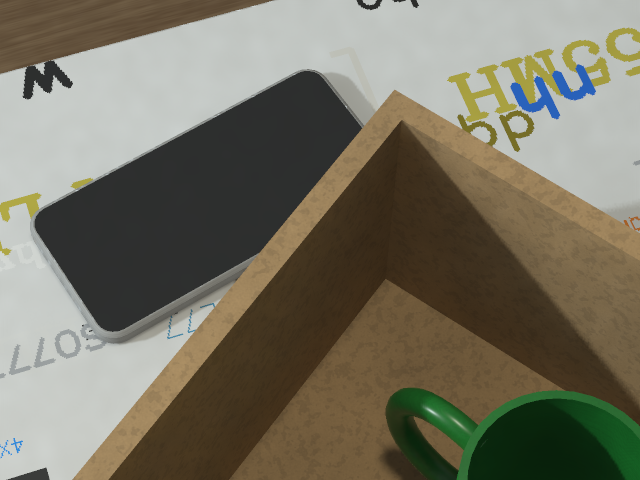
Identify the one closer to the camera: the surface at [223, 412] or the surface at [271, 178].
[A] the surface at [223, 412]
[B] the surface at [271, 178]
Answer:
A
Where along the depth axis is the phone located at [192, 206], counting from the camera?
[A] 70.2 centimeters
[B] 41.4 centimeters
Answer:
A
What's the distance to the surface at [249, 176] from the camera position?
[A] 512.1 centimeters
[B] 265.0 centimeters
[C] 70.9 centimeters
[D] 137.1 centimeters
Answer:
C
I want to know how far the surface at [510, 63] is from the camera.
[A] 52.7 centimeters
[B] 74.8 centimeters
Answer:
B
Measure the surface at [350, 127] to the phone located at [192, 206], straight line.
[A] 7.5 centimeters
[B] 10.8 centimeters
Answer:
A
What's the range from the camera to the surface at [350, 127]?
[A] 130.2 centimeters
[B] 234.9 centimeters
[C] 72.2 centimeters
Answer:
C
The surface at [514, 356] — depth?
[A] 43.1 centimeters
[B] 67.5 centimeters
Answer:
B
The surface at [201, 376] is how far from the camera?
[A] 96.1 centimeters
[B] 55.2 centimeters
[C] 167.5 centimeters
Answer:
B
